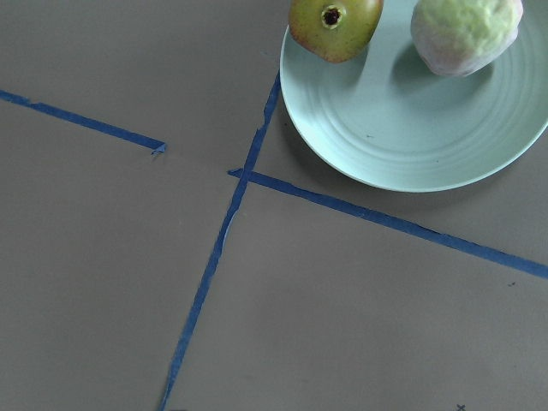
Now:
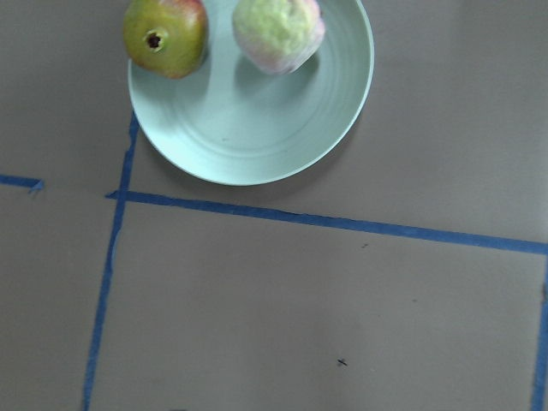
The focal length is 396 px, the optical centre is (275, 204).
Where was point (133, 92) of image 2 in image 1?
[282, 68]
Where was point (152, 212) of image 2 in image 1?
[274, 199]
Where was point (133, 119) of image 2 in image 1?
[271, 97]
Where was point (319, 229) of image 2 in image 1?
[458, 254]
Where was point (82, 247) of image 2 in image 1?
[195, 221]
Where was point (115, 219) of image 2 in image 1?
[233, 198]
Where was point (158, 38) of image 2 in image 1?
[338, 15]
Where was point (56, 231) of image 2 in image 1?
[171, 199]
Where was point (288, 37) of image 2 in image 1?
[487, 36]
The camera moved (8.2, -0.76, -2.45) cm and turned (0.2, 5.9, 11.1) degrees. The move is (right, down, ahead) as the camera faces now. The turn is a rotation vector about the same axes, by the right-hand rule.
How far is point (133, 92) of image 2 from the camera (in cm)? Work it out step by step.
Same point in image 1: (282, 68)
Lens distortion: small
Corrected for the turn = (282, 68) rotated by (-0.2, -5.9, -11.1) degrees = (215, 74)
Disparity in x = 215 - 133 = 82 px
Pixels from centre = 215 - 275 = -60 px
Depth = (focal length · move right - pixels from centre · move ahead) / disparity = (396 · 8.2 - (-60) · (-2.45)) / 82 = (3247.2 - 147) / 82 = 3100.2 / 82 = 37.8 cm
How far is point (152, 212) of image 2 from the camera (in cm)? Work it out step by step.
Same point in image 1: (274, 199)
Lens distortion: small
Corrected for the turn = (274, 199) rotated by (-0.2, -5.9, -11.1) degrees = (233, 205)
Disparity in x = 233 - 152 = 81 px
Pixels from centre = 233 - 275 = -42 px
Depth = (focal length · move right - pixels from centre · move ahead) / disparity = (396 · 8.2 - (-42) · (-2.45)) / 81 = (3247.2 - 102.9) / 81 = 3144.3 / 81 = 38.8 cm
